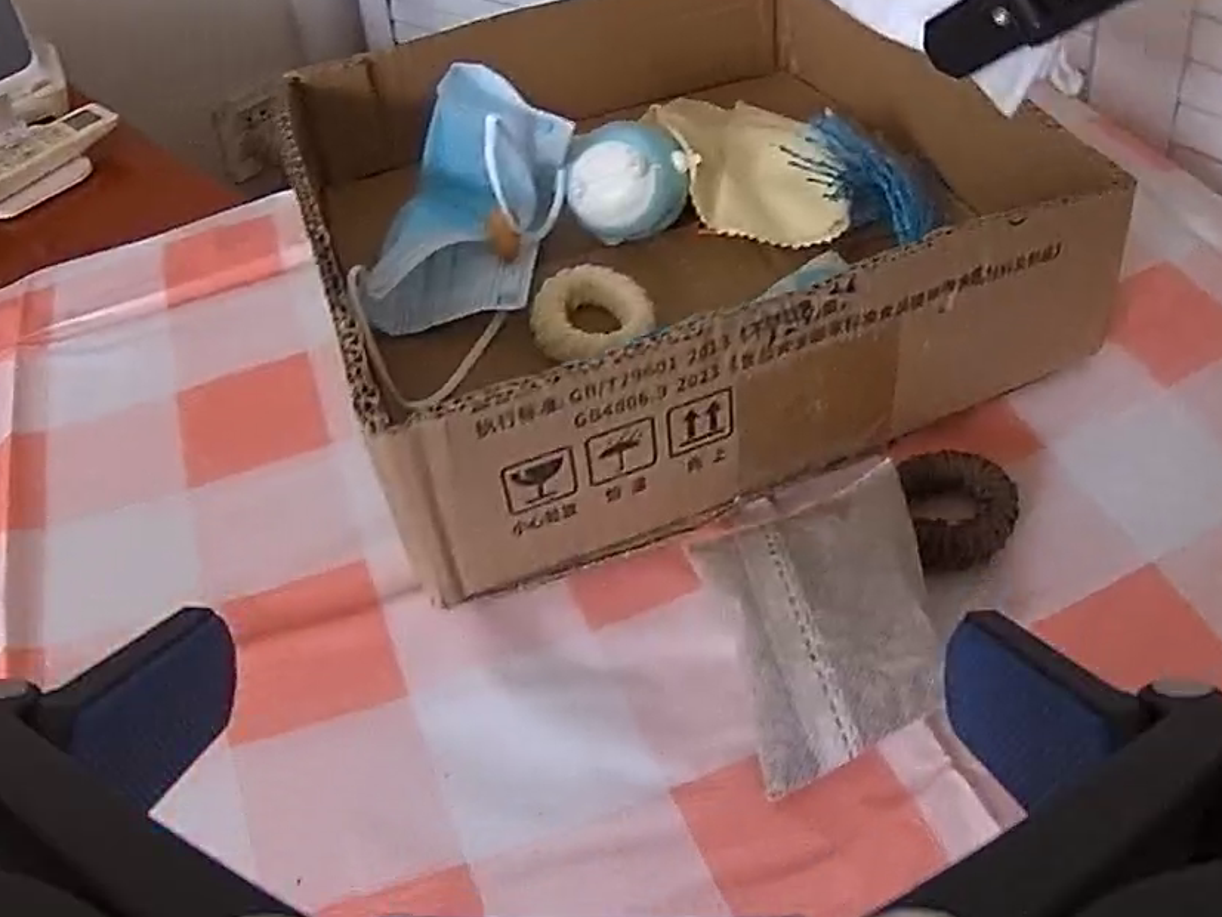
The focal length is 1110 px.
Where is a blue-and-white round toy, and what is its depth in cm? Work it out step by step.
Location: (629, 184)
Endpoints: (566, 185), (690, 179)
Apparent size = √((690 − 566)² + (185 − 179)²) = 124 px
Real size ≈ 4.5 cm
Distance from the camera = focal length × real size / apparent size = 1110 × 4.5 / 124 = 40.3 cm
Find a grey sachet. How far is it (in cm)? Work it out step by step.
Location: (833, 647)
Endpoints: (743, 653), (927, 597)
Apparent size = √((927 − 743)² + (653 − 597)²) = 192 px
Real size ≈ 5.0 cm
Distance from the camera = focal length × real size / apparent size = 1110 × 5.0 / 192 = 28.9 cm
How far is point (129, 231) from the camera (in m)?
0.61
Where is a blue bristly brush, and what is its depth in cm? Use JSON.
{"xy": [878, 176], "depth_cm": 40.0}
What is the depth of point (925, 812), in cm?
25.3
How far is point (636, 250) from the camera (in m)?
0.41
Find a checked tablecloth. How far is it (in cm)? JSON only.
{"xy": [130, 403], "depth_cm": 40.3}
